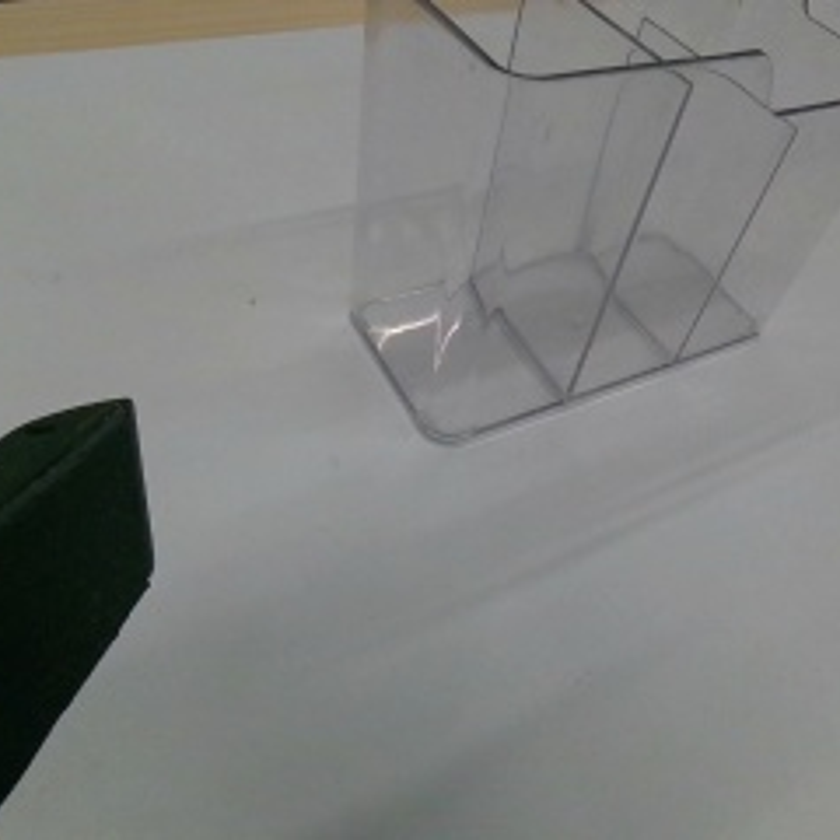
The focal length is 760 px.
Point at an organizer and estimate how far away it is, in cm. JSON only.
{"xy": [617, 148], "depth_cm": 14.9}
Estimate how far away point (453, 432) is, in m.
0.203
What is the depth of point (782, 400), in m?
0.234
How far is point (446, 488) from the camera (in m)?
0.193
